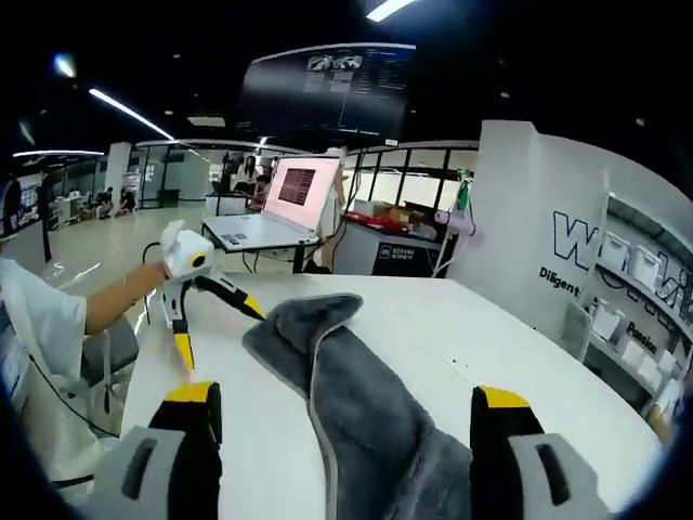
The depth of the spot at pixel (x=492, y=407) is 7 cm.
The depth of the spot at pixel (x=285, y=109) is 54 cm.
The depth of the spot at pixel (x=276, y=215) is 74 cm.
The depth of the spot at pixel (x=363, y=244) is 239 cm.
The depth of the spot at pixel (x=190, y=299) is 42 cm.
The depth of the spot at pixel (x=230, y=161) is 277 cm.
